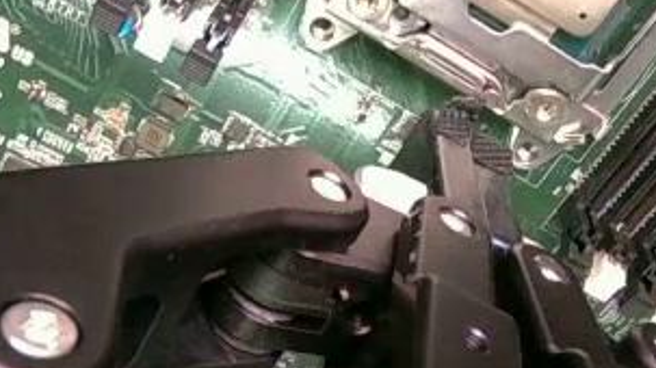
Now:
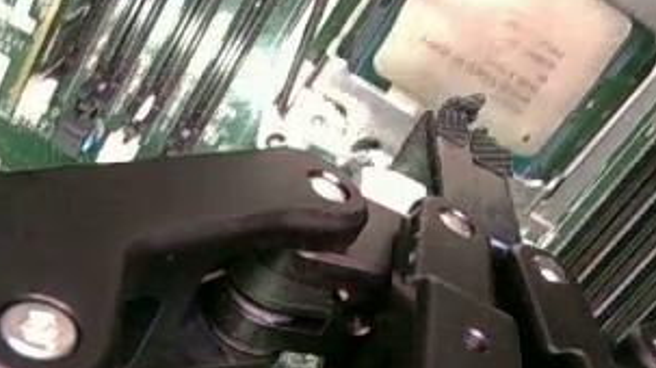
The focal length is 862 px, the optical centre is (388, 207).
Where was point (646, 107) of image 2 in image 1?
out of view
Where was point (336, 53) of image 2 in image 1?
out of view
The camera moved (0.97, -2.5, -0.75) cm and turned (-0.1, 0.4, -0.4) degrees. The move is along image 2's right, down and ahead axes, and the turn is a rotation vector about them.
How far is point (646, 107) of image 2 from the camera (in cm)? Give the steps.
Match in image 1: out of view, so can't triangulate
Depth by eye ≈ 19.0 cm
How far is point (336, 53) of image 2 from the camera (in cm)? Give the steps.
Match in image 1: out of view, so can't triangulate
Depth by eye ≈ 18.2 cm
